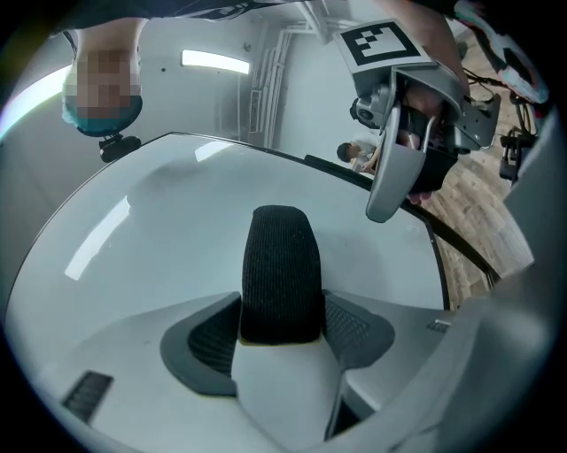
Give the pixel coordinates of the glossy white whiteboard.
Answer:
[151, 240]

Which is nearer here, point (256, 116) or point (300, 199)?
point (300, 199)

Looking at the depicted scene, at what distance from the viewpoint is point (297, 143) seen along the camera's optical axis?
3.070 m

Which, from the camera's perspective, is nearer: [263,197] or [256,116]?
[263,197]

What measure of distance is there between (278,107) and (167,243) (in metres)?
3.830

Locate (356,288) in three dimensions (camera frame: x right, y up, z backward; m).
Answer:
(0.074, -0.065, -0.118)

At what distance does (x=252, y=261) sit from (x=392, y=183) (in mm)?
130

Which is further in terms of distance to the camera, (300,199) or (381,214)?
(300,199)

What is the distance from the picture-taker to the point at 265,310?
0.282ft

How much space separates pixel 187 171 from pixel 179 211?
0.361 ft

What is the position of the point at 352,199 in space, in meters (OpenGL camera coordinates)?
(0.120, 0.045, -0.215)

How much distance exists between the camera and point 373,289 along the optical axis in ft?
0.390

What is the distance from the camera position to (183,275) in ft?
0.336

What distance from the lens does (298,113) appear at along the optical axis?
256.5cm

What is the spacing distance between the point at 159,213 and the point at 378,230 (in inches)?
12.23

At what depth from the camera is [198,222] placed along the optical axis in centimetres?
14.1

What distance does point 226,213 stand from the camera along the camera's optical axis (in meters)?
0.156

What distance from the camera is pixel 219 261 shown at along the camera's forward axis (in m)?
0.118
